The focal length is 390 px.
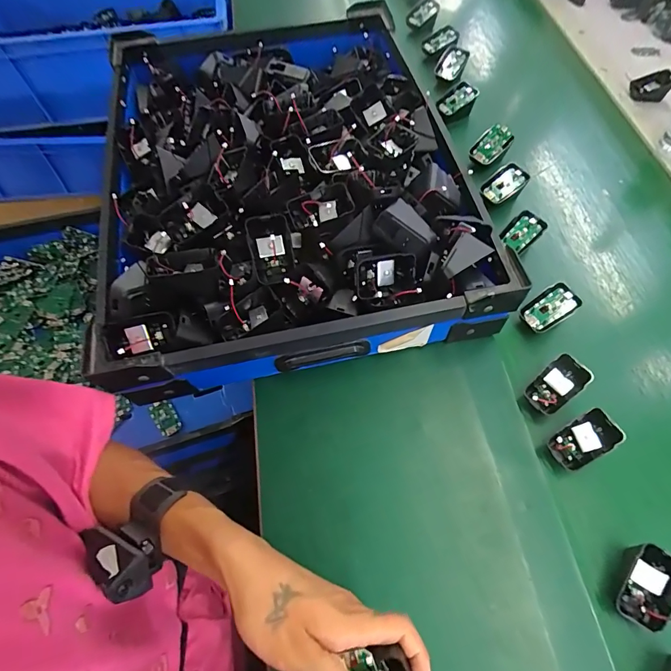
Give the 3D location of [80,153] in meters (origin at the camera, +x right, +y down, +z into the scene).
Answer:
(-0.583, -0.413, 1.003)

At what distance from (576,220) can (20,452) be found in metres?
0.71

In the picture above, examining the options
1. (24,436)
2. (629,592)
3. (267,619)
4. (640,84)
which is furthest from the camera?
(640,84)

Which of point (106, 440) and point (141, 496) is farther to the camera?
point (106, 440)

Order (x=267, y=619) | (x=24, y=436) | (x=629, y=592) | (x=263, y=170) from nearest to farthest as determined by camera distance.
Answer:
1. (x=267, y=619)
2. (x=24, y=436)
3. (x=629, y=592)
4. (x=263, y=170)

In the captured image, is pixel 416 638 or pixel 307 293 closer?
pixel 416 638

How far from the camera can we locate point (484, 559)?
35.4cm

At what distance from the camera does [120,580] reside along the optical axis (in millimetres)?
276

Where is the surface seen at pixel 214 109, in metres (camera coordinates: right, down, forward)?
(-0.171, -0.325, 0.620)

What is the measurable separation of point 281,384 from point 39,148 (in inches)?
37.56

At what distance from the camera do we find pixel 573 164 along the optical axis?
65.8 centimetres

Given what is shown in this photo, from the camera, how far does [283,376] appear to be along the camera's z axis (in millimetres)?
458

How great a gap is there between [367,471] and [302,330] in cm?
16.5

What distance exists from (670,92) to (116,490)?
3.645 ft

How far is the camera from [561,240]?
571mm

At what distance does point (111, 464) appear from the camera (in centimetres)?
35.5

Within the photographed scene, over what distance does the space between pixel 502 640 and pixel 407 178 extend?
0.52 meters

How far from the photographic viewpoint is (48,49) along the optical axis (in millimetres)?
1026

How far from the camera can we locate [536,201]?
60.5 cm

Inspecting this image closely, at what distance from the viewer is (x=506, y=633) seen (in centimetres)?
32.1

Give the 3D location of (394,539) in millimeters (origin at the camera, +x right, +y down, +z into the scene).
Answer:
(62, 211, 382)

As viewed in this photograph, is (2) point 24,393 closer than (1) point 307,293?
Yes

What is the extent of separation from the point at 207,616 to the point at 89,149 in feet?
3.40
